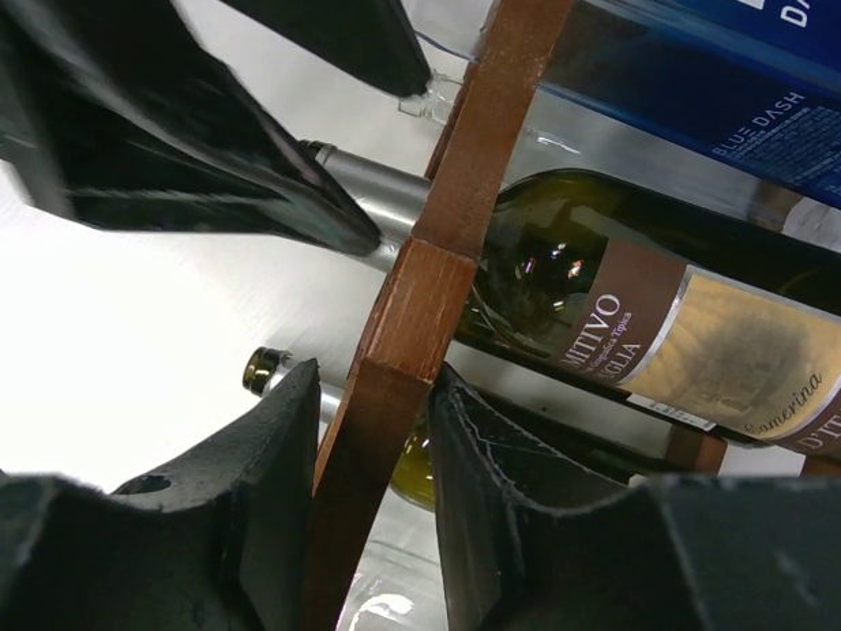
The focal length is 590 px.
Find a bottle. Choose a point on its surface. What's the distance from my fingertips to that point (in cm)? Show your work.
Where the fingertips would meet: pixel (371, 372), depth ≈ 15.0 cm
Bottle: pixel (644, 297), depth ≈ 19.3 cm
Ahead = object depth - fingertip depth = 19.3 - 15.0 = 4.3 cm
Right of the fingertips ≈ 8.9 cm
Down from the fingertips ≈ -1.9 cm
Straight-line distance = √(ahead² + right² + down²) = √(4.3² + 8.9² + (-1.9)²) = 10.1 cm
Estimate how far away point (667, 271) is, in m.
0.192
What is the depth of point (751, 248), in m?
0.198
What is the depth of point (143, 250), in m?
0.374
